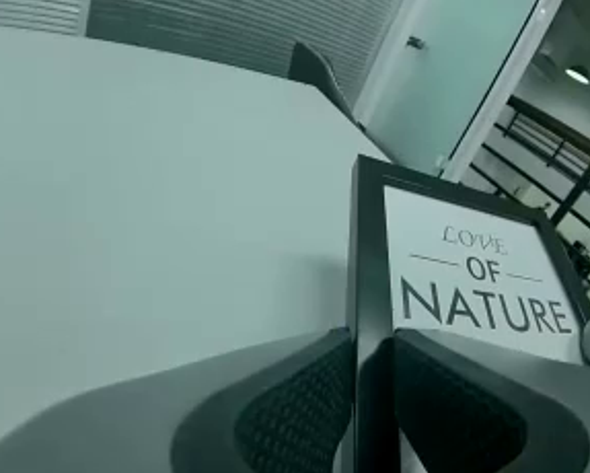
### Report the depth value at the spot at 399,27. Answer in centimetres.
Around 116.2 cm

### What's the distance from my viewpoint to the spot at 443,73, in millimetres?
Around 1978 mm

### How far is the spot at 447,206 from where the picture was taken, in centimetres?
Around 15.5 cm

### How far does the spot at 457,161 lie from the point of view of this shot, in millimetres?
Around 2021 mm

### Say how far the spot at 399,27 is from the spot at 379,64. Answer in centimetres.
Around 20.1 cm

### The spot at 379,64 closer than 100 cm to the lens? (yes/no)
No

